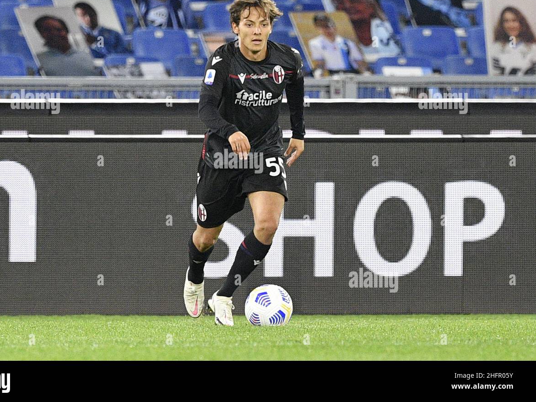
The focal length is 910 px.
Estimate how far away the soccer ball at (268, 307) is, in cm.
545.7
